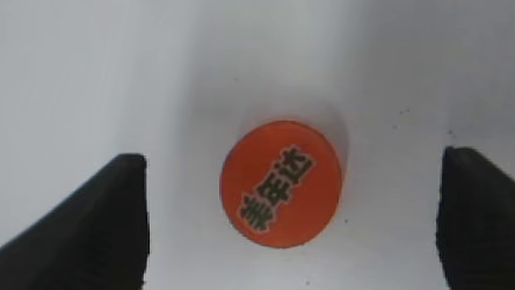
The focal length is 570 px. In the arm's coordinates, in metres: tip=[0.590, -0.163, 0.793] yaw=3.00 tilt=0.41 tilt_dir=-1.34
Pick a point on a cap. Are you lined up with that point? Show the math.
Cap: at (281, 182)
Where the gripper would land: (305, 175)
Gap right in the image ≈ -0.007 m
Gap up in the image ≈ -0.002 m
Image right, in the arm's axes = (cos(yaw), sin(yaw)) = (cos(3.00), sin(3.00)) = (-0.990, 0.141)
Image up, in the arm's axes = (-sin(yaw), cos(yaw)) = (-0.141, -0.990)
Move = gap right * image right + gap up * image up = -0.007 * (-0.990, 0.141) + (-0.002) * (-0.141, -0.990) = (0.007, 0.001) m
New position = tip + move = (0.590, -0.163) + (0.007, 0.001) = (0.597, -0.162) m
Distance to move = sqrt(0.007^2 + 0.001^2) = 0.007 m
Lined up (within 0.02 m)? 0.007 < 0.02, so yes
